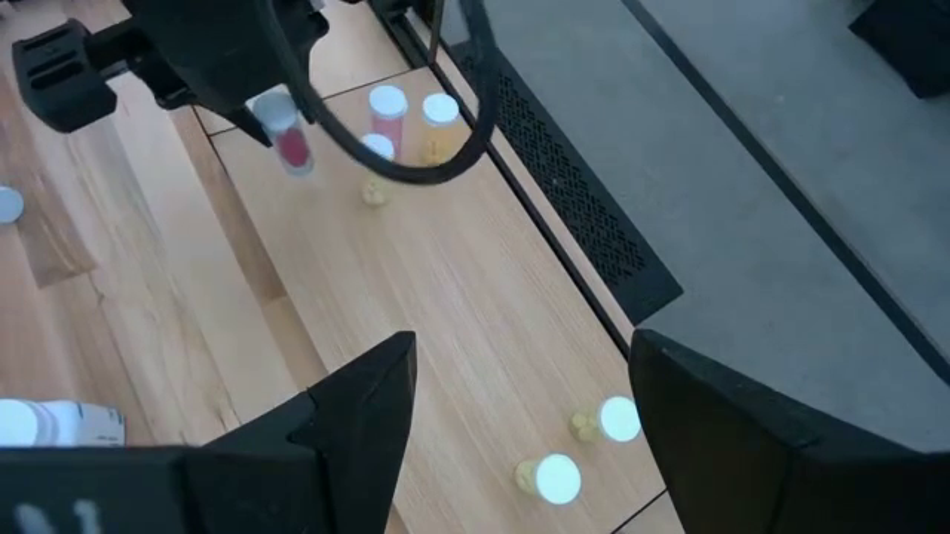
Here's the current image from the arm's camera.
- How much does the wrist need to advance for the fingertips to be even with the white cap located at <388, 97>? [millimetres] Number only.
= 273
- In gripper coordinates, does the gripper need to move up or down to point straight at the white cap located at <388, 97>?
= up
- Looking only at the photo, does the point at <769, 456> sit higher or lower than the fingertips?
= lower
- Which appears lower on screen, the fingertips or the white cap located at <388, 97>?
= the fingertips
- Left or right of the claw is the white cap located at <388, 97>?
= left
